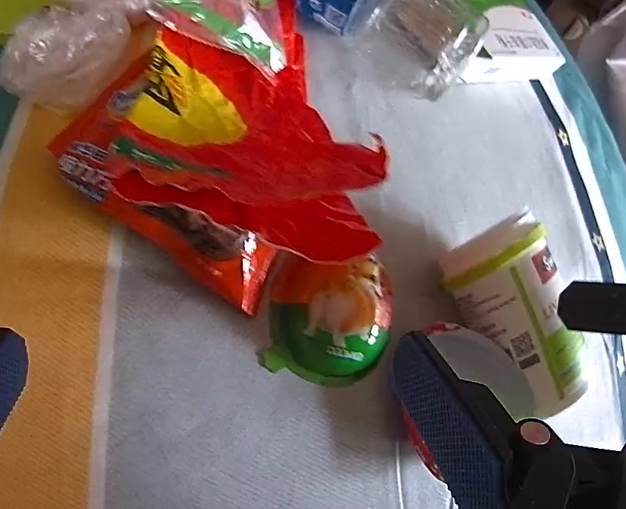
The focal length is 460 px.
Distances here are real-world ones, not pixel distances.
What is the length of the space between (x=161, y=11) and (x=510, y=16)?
0.967 feet

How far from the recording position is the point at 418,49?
9.44 inches

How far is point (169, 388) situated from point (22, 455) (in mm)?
59

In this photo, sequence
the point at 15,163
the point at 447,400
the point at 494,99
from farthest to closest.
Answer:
the point at 494,99 → the point at 15,163 → the point at 447,400

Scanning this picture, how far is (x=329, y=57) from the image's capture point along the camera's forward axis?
0.255 meters

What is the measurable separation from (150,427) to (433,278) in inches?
5.72

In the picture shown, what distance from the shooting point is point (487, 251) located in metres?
0.183

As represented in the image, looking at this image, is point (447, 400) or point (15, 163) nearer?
point (447, 400)

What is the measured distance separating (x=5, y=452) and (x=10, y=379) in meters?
0.061

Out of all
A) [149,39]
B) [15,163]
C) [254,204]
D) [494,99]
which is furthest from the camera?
[494,99]

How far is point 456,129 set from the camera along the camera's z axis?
27.4 centimetres

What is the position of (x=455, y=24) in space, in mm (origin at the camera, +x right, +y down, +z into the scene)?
(88, -126, 229)

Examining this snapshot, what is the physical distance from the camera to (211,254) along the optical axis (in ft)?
0.520

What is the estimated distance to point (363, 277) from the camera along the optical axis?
0.175 m

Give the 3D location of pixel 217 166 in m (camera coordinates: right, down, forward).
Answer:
(-0.028, -0.026, 0.131)

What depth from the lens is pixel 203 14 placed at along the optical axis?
18.0 centimetres

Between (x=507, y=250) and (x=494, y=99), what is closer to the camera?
(x=507, y=250)

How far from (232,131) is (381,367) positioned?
114mm

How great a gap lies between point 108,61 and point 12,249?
0.091 m

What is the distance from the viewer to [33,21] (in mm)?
143

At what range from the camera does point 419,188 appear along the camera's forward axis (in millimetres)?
240

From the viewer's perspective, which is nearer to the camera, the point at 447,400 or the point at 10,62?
the point at 447,400

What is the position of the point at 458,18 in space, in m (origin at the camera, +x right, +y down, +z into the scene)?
(0.091, -0.131, 0.231)
